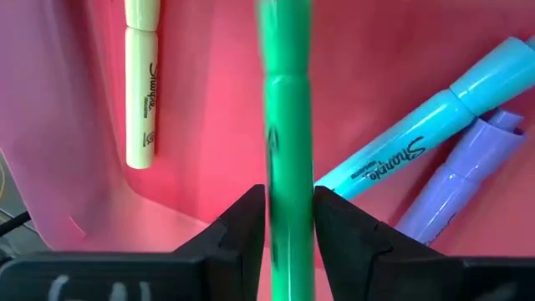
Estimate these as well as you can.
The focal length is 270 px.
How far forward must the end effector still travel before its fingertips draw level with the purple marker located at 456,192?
9 millimetres
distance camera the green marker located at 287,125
90 millimetres
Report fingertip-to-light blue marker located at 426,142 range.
58 millimetres
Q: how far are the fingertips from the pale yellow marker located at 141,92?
112 millimetres
